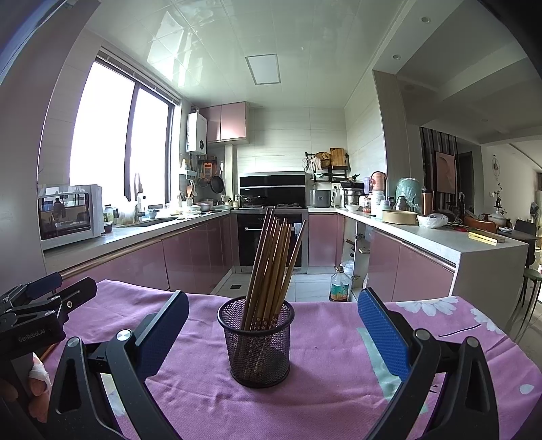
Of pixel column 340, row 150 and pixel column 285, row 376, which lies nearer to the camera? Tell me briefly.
Pixel column 285, row 376.
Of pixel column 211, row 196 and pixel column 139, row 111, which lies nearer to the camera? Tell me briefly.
Pixel column 139, row 111.
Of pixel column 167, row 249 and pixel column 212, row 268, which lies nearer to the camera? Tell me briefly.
Pixel column 167, row 249.
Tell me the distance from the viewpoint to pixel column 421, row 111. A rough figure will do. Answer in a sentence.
The camera is 2.0 meters from pixel column 421, row 111.
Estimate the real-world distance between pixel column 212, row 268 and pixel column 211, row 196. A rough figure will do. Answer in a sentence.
It comes to 1.2 meters.
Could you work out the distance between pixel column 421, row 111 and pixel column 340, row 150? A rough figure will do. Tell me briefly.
Estimated: 1.5 meters.
